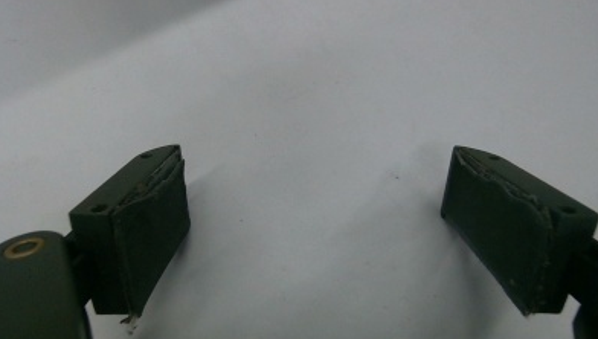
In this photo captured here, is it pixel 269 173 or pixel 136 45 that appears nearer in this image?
pixel 269 173

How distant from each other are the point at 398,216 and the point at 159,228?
0.068 m

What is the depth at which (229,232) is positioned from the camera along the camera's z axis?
0.320ft

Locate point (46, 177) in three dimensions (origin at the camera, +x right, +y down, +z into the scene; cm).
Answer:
(-8.1, 0.3, 10.3)

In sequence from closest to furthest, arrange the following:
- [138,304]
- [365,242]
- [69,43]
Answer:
1. [138,304]
2. [365,242]
3. [69,43]

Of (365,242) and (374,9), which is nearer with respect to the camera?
(365,242)

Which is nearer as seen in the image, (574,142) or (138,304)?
(138,304)

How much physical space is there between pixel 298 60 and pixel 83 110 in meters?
0.080

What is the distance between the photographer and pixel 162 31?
0.435ft

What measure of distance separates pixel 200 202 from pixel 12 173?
0.205 feet

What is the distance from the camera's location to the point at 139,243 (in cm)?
6.6

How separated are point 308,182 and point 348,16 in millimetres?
79

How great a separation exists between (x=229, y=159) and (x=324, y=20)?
74 mm

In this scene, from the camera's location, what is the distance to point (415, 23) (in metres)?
0.139

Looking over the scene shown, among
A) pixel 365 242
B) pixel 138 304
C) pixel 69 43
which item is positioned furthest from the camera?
pixel 69 43

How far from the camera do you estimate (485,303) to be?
9.1 cm

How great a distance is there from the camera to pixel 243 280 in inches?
3.61

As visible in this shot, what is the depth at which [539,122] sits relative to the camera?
11.9 centimetres

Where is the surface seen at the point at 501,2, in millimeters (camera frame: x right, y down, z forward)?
(90, -74, 147)

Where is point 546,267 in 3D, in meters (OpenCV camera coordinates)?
(0.045, 0.018, 0.061)

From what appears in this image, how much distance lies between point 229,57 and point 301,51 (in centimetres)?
2.8

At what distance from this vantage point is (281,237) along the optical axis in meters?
0.097

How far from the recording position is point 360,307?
9.0cm
